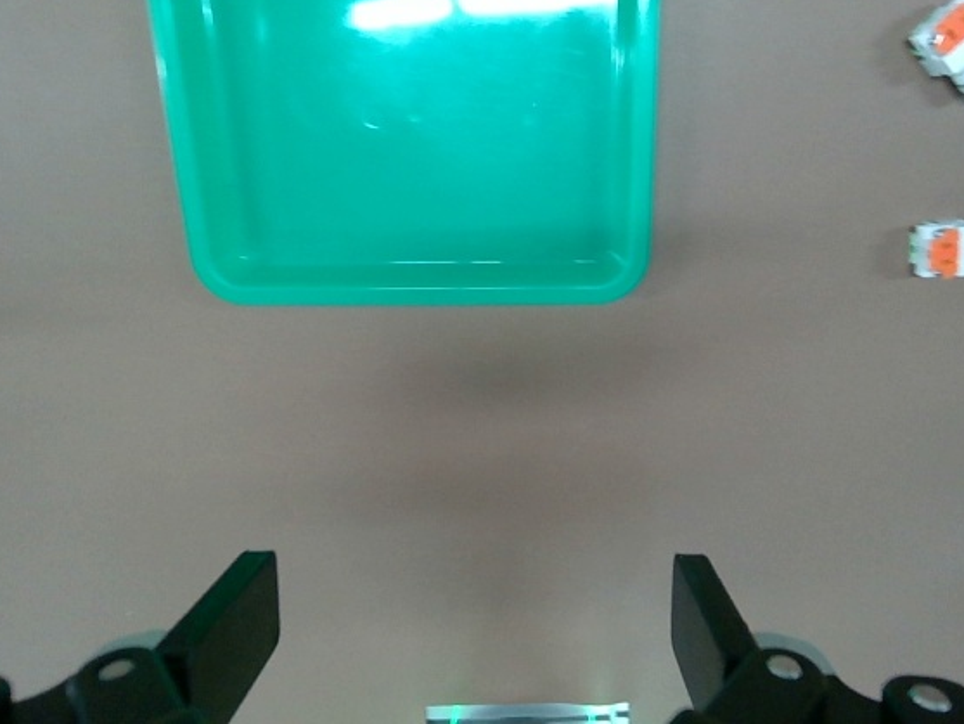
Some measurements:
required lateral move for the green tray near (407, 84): left
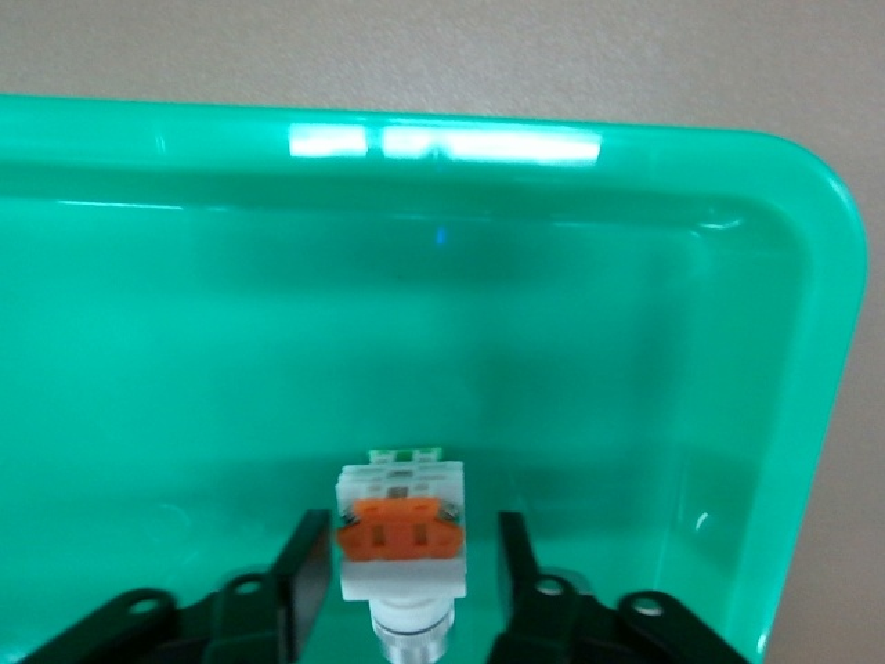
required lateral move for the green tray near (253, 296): left
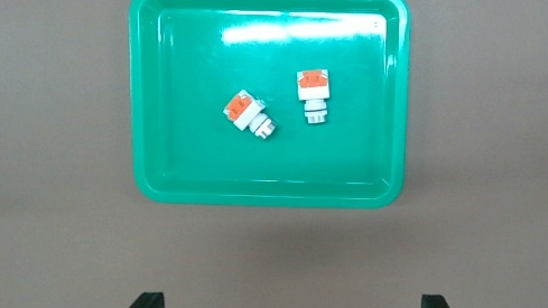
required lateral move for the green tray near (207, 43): left
